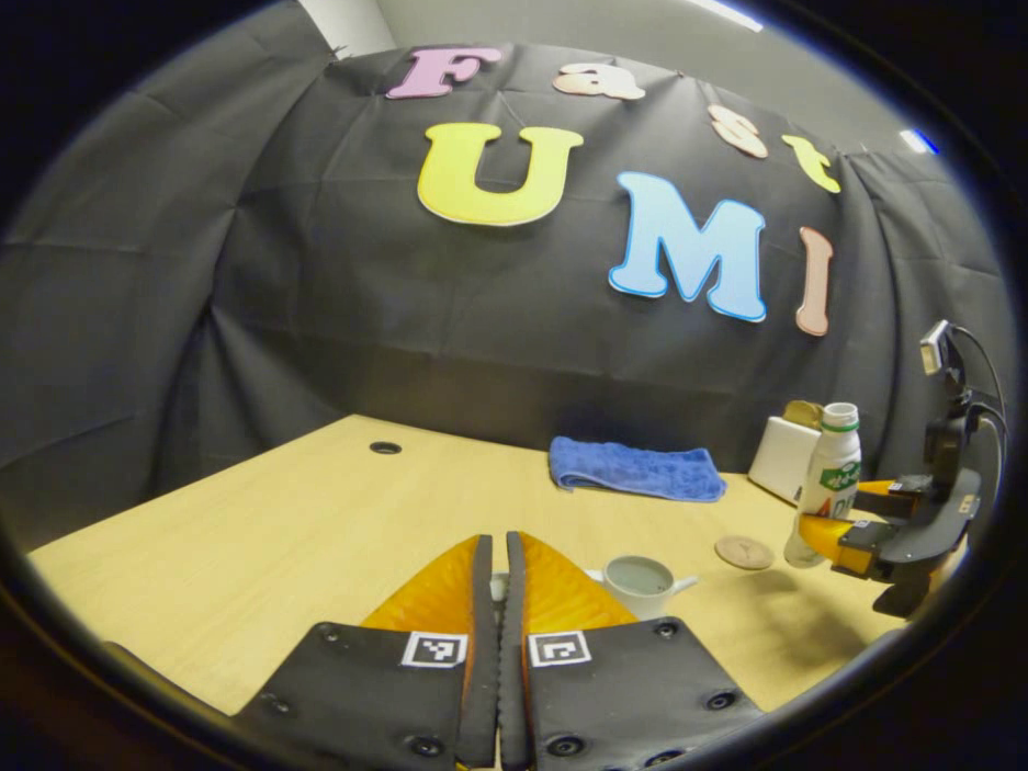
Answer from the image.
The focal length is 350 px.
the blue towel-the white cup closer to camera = white cup
